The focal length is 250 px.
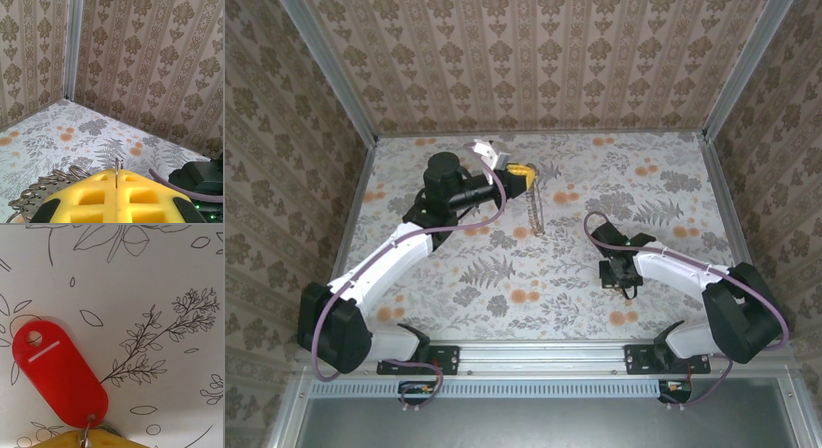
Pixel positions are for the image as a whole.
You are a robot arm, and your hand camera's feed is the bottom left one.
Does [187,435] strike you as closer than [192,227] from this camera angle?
No

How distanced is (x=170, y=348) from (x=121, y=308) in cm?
2.6

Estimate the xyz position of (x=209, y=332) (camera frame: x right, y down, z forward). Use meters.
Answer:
(0.038, -0.001, 0.102)

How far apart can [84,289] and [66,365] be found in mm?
29

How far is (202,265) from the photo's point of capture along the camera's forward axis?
3.74 inches

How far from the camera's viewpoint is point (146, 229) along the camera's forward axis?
0.289 feet

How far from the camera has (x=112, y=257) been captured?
8.8 centimetres

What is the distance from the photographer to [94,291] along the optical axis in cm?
9.0

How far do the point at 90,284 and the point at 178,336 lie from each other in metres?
0.04

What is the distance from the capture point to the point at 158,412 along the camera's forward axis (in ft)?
0.35

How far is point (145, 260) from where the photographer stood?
91 millimetres

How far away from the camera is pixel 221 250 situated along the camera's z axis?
9.5 centimetres

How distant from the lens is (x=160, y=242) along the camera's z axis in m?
0.09

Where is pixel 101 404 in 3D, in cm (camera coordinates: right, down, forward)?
(-0.4, 2.8, 9.9)

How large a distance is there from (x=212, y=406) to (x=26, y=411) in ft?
0.26
